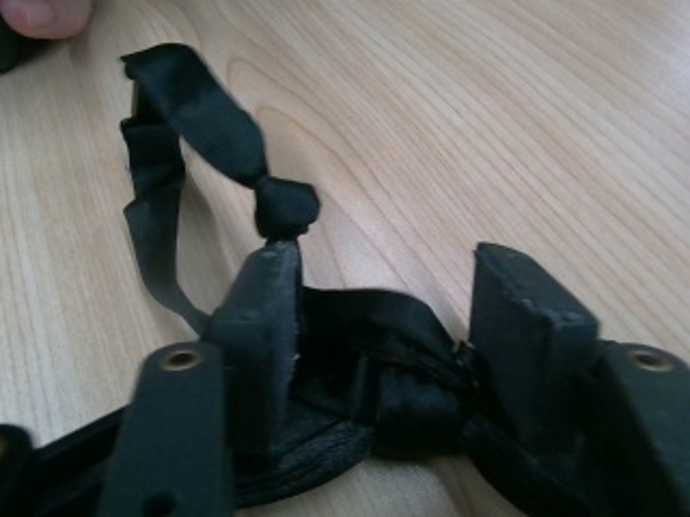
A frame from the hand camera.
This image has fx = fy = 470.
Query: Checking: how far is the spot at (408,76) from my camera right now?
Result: About 163 millimeters
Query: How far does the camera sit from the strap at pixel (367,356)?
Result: About 87 millimeters
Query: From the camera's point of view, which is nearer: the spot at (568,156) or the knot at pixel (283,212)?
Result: The knot at pixel (283,212)
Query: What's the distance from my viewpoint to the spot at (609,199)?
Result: About 136 millimeters
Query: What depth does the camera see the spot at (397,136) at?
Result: About 147 millimeters
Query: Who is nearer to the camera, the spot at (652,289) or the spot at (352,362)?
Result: The spot at (352,362)
